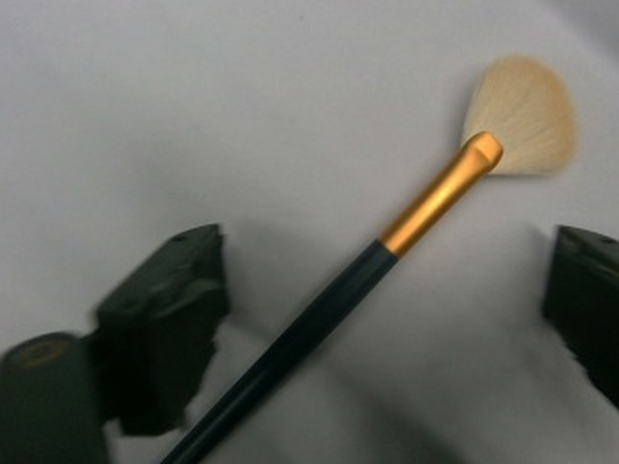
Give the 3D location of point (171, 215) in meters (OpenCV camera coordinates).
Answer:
(-0.034, -0.004, 0.107)

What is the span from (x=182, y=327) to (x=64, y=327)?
0.056 m

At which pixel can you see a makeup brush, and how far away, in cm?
[341,298], 9.7 cm

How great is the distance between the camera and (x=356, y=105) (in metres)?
0.104

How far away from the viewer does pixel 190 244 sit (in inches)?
3.26

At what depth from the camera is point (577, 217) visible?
0.098 metres

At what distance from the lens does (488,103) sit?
98 millimetres

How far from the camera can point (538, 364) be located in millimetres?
97

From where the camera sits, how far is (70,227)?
0.109 metres

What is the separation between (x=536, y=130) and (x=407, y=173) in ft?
0.109

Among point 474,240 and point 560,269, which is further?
point 474,240

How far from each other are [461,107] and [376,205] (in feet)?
0.107

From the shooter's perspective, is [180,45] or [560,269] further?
[180,45]

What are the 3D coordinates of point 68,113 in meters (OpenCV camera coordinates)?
(-0.060, -0.030, 0.111)

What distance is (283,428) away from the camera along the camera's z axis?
102mm

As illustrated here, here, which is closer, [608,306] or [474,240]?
[608,306]

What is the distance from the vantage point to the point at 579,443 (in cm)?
9.5

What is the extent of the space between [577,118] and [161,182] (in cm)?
10.5
